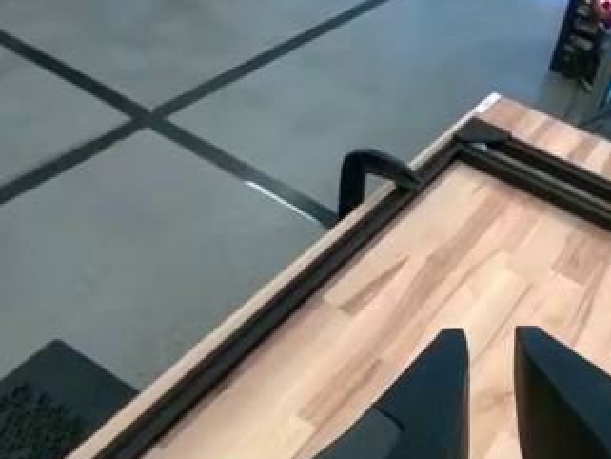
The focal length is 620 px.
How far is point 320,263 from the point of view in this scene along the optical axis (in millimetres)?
656

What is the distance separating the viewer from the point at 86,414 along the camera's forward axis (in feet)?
2.86

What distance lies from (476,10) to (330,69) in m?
1.07

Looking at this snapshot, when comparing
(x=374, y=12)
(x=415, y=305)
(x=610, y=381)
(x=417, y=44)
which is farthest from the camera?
(x=374, y=12)

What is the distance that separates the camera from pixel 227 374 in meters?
0.57

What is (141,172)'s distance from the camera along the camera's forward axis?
2.18 meters

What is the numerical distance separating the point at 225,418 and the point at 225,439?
0.02 meters

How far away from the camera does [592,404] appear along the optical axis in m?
0.07

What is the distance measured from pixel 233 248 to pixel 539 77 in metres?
1.70

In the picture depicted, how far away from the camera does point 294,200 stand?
2072 millimetres

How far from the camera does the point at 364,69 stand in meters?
2.72

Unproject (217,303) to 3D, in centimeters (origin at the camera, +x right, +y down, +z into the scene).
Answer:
(-22.8, 20.3, 174.9)

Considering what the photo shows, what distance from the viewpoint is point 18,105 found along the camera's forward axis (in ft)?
8.09

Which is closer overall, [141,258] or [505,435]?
[505,435]

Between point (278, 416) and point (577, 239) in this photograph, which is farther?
point (577, 239)

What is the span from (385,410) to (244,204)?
1996 millimetres

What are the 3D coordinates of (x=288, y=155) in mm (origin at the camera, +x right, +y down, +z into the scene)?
(-52, -262, 2259)

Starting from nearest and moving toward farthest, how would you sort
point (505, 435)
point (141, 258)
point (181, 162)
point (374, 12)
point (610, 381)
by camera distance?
point (610, 381)
point (505, 435)
point (141, 258)
point (181, 162)
point (374, 12)

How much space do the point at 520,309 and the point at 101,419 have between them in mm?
567

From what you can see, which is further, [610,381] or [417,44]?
[417,44]

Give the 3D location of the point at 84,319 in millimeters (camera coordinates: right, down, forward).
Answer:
(-556, 233, 1724)

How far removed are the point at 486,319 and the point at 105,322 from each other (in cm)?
130.7

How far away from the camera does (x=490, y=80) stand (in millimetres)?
2684
